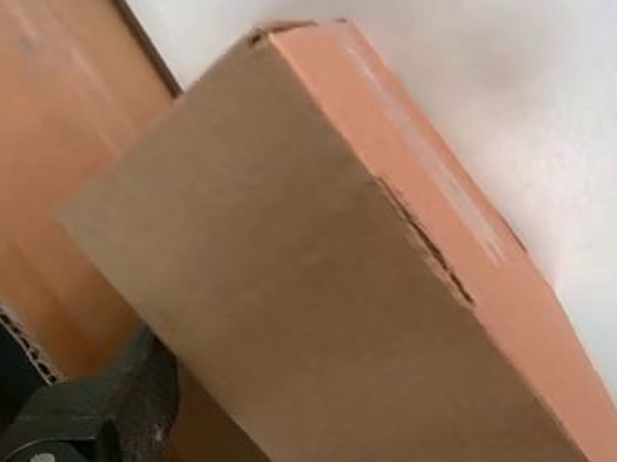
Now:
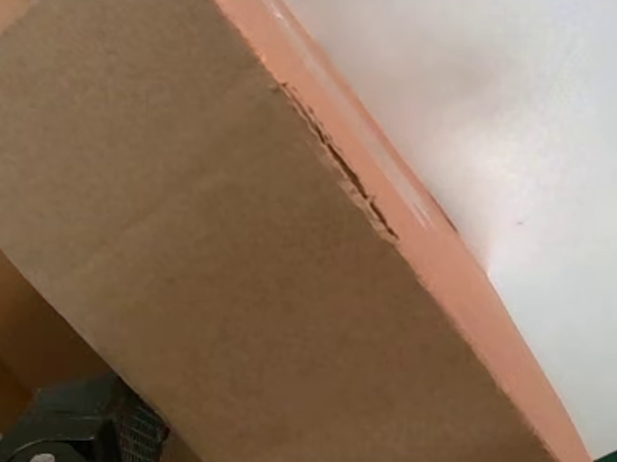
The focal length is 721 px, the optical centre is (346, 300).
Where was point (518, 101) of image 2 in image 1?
[589, 127]
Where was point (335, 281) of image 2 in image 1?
[434, 328]
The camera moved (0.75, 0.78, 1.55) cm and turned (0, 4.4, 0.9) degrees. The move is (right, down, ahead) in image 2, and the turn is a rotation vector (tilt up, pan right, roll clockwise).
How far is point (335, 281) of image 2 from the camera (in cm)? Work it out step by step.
Same point in image 1: (434, 328)
Lens distortion: small
With the camera's turn undone = (434, 328) rotated by (0, -4.4, -0.9) degrees = (379, 327)
Disparity in y = 327 - 281 = 46 px
Pixels from centre = 327 - 300 = 27 px
Depth = (focal length × move down - pixels from centre × move ahead) / disparity = (721 × 0.78 - 27 × 1.55) / 46 = (562.38 - 41.85) / 46 = 520.53 / 46 = 11.3 cm
